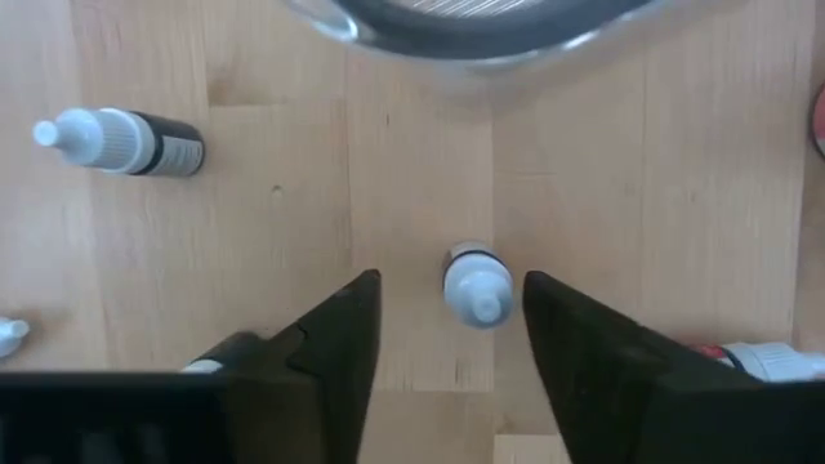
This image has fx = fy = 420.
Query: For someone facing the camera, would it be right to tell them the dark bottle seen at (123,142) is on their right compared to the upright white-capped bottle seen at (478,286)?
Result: yes
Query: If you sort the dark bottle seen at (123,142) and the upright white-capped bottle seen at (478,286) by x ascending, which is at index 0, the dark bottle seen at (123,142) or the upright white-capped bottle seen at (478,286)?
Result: the dark bottle
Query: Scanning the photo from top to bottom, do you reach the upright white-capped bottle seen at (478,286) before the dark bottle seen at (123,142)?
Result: no
